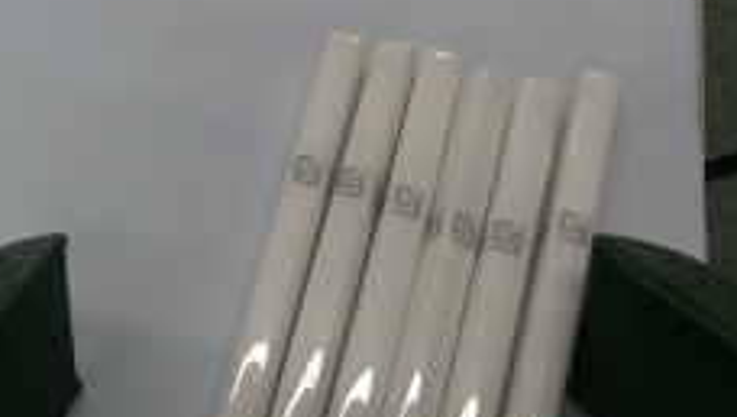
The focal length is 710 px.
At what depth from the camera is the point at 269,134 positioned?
12.1 centimetres

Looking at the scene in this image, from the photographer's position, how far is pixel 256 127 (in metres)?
0.12

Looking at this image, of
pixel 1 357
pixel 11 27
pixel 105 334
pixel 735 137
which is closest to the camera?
pixel 1 357

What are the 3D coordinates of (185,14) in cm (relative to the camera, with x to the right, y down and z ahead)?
(-3.5, -3.7, 13.2)

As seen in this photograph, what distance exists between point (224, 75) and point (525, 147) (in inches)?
2.10

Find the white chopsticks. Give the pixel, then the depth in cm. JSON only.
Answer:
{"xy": [399, 366], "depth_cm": 9.9}

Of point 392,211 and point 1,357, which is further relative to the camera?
point 392,211

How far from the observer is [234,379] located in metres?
0.10

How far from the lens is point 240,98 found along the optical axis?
0.408 feet

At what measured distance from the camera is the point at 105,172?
0.376ft

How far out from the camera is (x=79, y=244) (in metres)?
0.11

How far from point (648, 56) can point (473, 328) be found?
67 mm

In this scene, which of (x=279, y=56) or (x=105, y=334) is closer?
(x=105, y=334)

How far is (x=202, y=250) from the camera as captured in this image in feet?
0.36

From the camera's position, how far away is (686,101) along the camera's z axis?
0.440ft

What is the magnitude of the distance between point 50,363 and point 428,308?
2.07 inches

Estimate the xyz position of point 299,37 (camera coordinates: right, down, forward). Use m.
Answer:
(-0.013, -0.032, 0.132)
